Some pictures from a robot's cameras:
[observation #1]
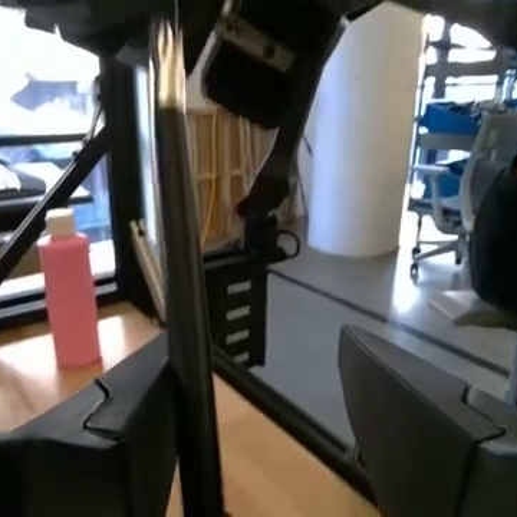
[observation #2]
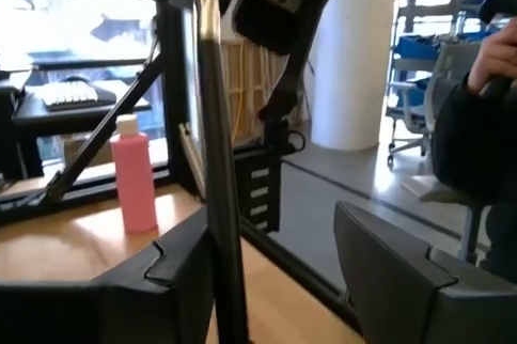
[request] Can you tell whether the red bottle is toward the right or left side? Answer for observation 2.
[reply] left
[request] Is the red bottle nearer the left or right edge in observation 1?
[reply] left
